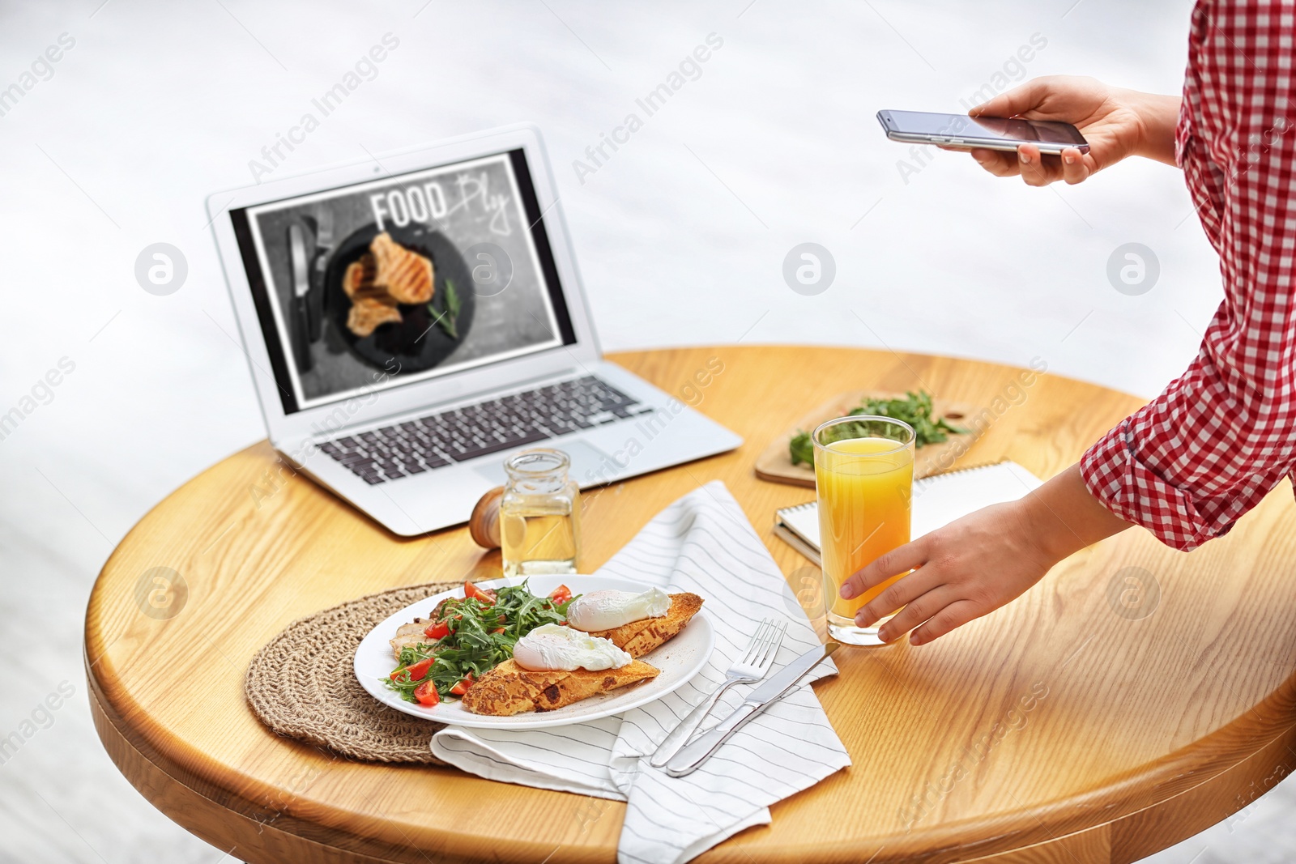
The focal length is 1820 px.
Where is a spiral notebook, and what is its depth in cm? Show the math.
Location: (924, 505)
Opposite edges: (777, 534), (1036, 477)
Size in pixels = √((1036 − 777)² + (534 − 477)²) = 265 px
True size ≈ 18.3 cm
Distance = focal length × true size / size in pixels = 1820 × 18.3 / 265 = 125.7 cm
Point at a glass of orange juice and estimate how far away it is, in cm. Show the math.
Location: (861, 508)
Opposite edges: (848, 643), (868, 414)
Size in pixels = √((868 − 848)² + (643 − 414)²) = 230 px
True size ≈ 14.1 cm
Distance = focal length × true size / size in pixels = 1820 × 14.1 / 230 = 111.6 cm
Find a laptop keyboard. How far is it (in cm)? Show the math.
Location: (481, 430)
Opposite edges: (334, 459), (652, 410)
Size in pixels = √((652 − 334)² + (459 − 410)²) = 322 px
True size ≈ 24.7 cm
Distance = focal length × true size / size in pixels = 1820 × 24.7 / 322 = 139.6 cm
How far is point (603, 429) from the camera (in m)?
1.390
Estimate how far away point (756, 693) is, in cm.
105.4
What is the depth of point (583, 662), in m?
1.037
